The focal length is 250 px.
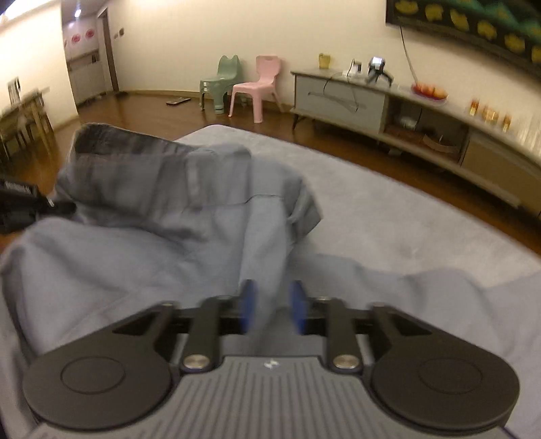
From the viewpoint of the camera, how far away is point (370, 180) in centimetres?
42.8

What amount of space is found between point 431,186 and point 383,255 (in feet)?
4.011

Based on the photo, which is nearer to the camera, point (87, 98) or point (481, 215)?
point (481, 215)

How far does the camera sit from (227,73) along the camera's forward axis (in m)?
2.080

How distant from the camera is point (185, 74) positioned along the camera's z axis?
2463 millimetres

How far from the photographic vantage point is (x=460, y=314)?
23.2 centimetres

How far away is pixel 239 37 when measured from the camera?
1.804 metres

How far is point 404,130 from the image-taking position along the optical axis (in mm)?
1253

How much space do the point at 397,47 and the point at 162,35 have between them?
2.737 meters

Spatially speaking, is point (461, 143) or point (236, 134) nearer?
point (236, 134)

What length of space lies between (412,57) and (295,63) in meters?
0.938

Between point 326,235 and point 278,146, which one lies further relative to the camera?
point 278,146

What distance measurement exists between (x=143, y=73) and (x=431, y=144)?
3.895 metres

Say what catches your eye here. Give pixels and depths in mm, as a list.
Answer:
- table (388, 220): 354 mm
- green chair (222, 80): 1973 mm
- long low cabinet (372, 98): 1211 mm
- pink chair (260, 84): 1824 mm

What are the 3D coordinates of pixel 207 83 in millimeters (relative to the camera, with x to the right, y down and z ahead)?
(-601, -1387, 2013)

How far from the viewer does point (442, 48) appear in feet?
3.154

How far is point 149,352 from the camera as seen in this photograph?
57mm

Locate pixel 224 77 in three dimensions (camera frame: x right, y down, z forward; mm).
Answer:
(-456, -1463, 2039)
